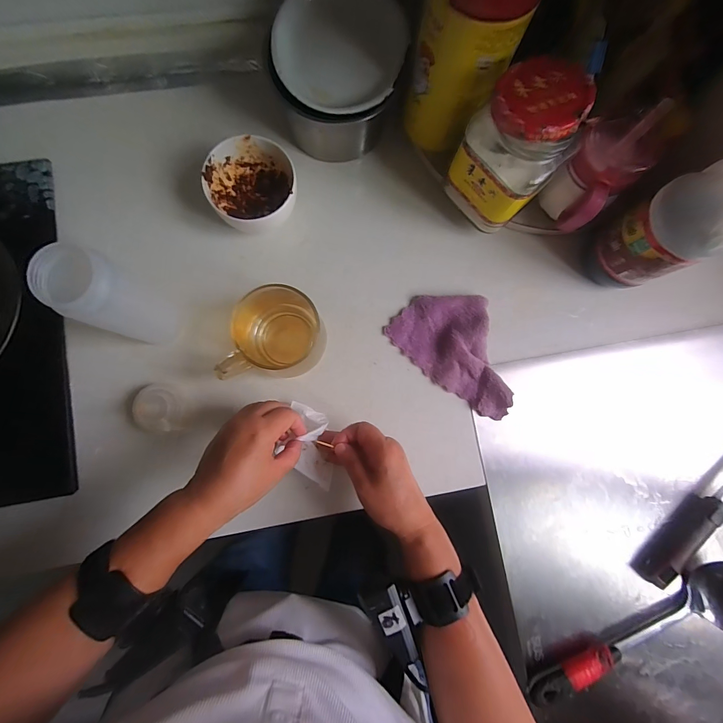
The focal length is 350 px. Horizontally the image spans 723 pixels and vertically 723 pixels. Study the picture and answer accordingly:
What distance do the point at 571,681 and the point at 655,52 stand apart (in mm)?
656

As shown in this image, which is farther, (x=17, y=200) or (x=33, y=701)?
(x=17, y=200)

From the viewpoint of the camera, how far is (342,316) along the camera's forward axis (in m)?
0.439

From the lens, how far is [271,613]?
1.147ft

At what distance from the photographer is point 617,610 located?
0.418 metres

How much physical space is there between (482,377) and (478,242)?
0.185 m

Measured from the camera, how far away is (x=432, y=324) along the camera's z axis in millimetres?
438

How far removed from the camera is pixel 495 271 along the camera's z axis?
47.2cm

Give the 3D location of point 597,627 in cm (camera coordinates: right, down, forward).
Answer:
(27.8, 31.3, 41.4)

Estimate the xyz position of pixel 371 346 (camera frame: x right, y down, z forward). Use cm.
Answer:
(1.2, -1.9, 43.7)

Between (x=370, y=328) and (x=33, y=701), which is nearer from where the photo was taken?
(x=33, y=701)

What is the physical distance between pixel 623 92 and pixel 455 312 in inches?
11.14

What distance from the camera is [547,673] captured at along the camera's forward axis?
1.294 ft

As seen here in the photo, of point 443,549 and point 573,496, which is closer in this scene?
point 443,549

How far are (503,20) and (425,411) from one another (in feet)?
1.243

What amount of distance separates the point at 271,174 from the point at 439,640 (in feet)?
1.721

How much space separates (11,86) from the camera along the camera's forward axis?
0.435 meters

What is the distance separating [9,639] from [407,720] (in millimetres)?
295

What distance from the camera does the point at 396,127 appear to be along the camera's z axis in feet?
1.505

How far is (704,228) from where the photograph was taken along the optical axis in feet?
1.064

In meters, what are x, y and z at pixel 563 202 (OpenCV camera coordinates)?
(0.240, -0.189, 0.417)
